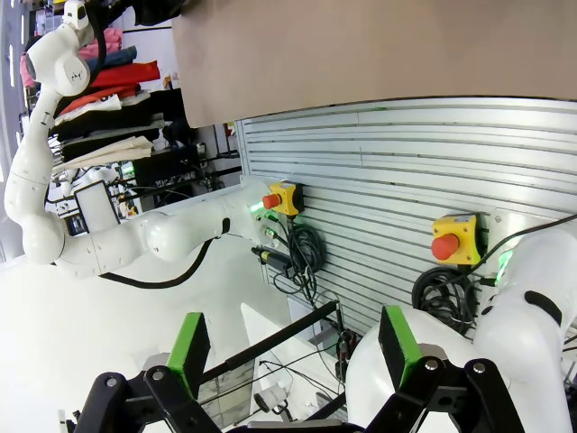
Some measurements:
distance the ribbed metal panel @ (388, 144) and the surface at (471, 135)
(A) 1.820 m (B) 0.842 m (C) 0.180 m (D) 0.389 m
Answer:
C
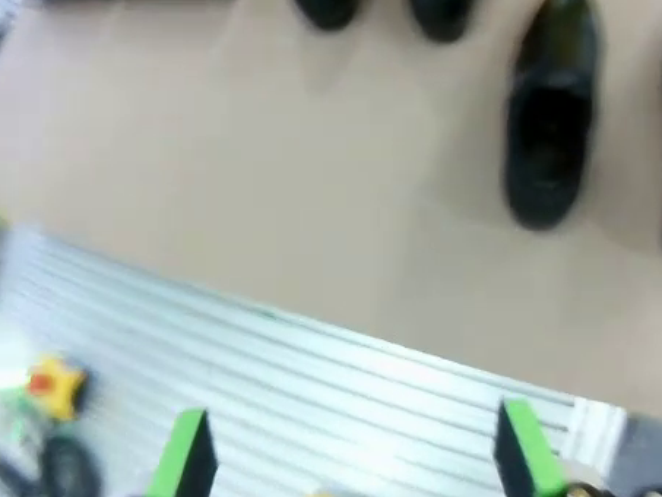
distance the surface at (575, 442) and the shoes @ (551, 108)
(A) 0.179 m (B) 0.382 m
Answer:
B
